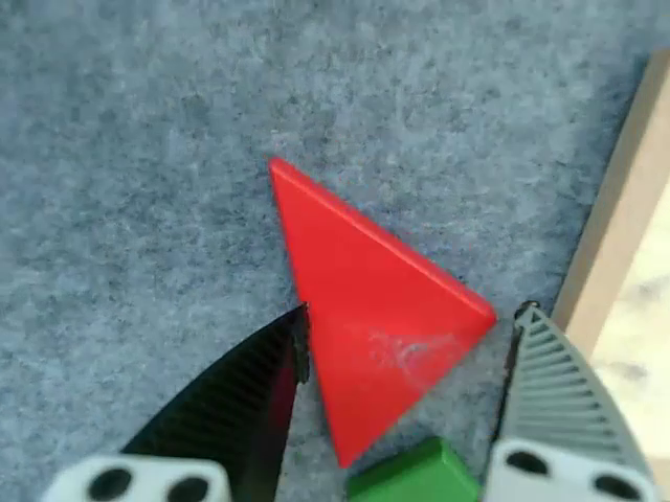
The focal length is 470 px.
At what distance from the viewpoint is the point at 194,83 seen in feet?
0.358

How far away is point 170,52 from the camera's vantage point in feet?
0.351

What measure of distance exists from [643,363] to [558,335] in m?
0.042

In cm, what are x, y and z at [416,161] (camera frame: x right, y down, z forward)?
(2.0, -2.2, 11.5)

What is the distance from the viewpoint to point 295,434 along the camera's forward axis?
0.148 metres

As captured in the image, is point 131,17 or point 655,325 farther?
point 655,325

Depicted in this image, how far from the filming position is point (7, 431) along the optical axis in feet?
0.497

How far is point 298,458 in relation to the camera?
0.152 metres

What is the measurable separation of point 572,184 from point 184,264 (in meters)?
0.100

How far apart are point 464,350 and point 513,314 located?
19 mm

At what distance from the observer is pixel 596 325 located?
0.120 m

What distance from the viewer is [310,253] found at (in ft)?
0.378

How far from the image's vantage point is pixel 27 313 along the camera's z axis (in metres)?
0.134

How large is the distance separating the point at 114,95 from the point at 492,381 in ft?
0.411

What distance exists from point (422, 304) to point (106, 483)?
0.076 meters

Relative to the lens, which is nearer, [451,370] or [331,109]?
[331,109]

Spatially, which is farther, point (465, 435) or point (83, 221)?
point (465, 435)

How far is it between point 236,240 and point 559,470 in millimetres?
87

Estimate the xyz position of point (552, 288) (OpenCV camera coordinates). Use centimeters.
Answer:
(5.8, 1.0, 12.7)

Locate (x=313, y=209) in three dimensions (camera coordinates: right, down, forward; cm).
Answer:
(-0.5, -1.0, 11.1)

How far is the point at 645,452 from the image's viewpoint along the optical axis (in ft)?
0.460
